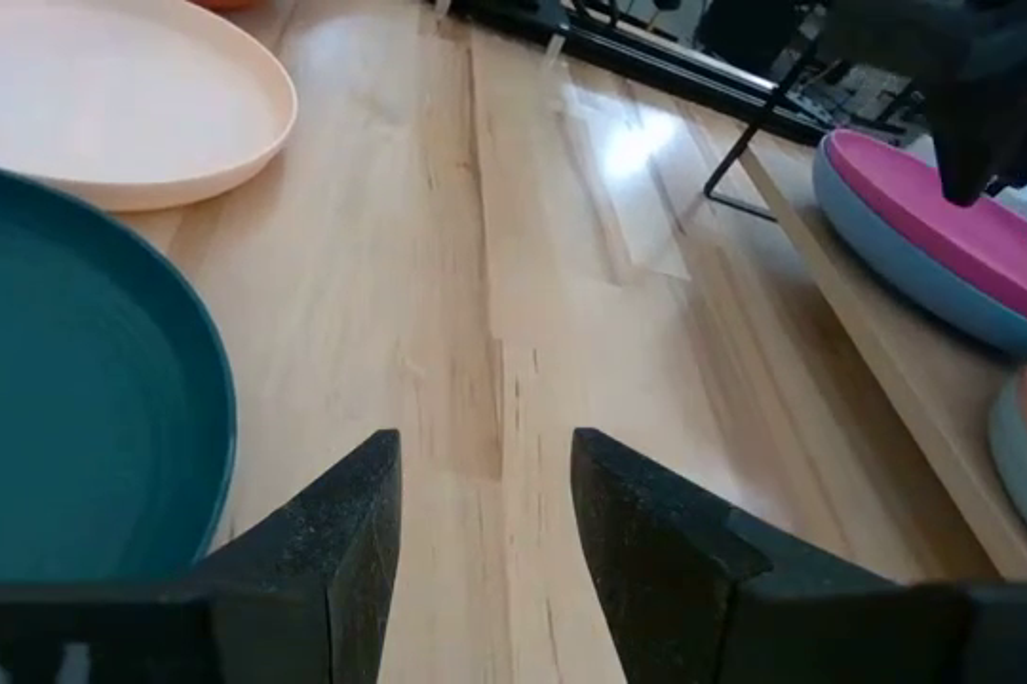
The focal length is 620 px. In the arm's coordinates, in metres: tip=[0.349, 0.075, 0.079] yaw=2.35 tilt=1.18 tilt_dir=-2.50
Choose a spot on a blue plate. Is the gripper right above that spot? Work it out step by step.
Blue plate: pixel (915, 274)
Where the gripper would land: (368, 636)
Offset right in the picture ≈ 0.253 m
Offset up in the picture ≈ 0.182 m
Picture right, in the arm's axes = (cos(yaw), sin(yaw)) = (cos(2.35), sin(2.35)) = (-0.703, 0.711)
Picture up, in the arm's axes = (-sin(yaw), cos(yaw)) = (-0.711, -0.703)
Move = offset right · picture right + offset up · picture up = 0.253 · (-0.703, 0.711) + 0.182 · (-0.711, -0.703) = (-0.307, 0.052) m
New position = tip + move = (0.349, 0.075) + (-0.307, 0.052) = (0.042, 0.127) m
Distance to move = √((-0.307)² + 0.052²) = 0.311 m
Lined up (within 0.02 m)? 0.311 ≥ 0.02, so no
